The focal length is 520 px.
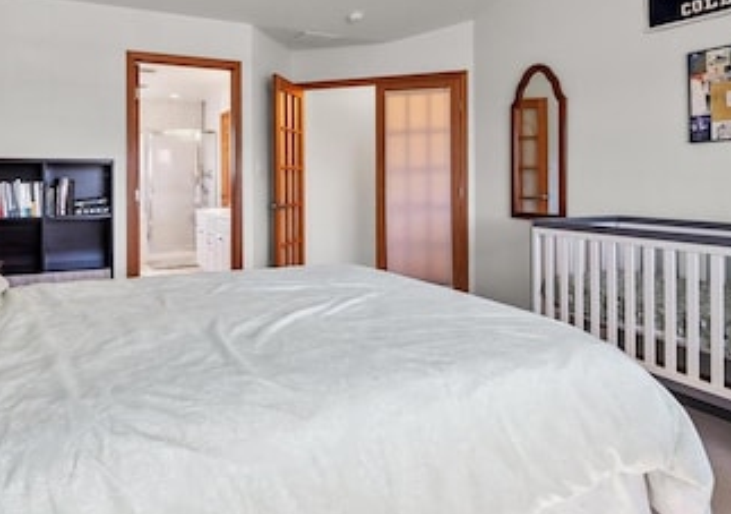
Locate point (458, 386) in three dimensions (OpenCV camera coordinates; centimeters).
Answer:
(17, 24, 107)

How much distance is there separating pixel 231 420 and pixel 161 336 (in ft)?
1.57

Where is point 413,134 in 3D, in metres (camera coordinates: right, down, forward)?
(0.41, -1.20, 4.95)

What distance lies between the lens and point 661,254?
2582 mm

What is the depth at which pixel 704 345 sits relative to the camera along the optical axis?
2438 millimetres

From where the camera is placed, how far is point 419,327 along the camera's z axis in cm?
136

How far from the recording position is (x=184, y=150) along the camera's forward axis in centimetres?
747

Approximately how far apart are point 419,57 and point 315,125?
1774mm

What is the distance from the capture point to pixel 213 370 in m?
1.02

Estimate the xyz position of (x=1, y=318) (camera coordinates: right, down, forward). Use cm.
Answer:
(-97, 16, 129)

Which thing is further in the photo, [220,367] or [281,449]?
[220,367]

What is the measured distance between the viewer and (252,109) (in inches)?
164

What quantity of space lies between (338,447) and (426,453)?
0.18m

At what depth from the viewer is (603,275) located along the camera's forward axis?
2933 millimetres

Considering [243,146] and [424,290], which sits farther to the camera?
[243,146]

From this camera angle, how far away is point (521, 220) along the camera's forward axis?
406cm

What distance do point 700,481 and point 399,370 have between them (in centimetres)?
80

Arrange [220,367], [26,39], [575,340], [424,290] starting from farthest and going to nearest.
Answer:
[26,39] → [424,290] → [575,340] → [220,367]

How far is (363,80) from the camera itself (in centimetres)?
471

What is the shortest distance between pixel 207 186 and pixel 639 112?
5.80 meters

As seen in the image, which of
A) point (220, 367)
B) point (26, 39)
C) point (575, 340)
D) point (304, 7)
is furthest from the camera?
point (304, 7)

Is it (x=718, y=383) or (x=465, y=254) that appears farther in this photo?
(x=465, y=254)

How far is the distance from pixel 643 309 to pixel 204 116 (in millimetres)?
6483
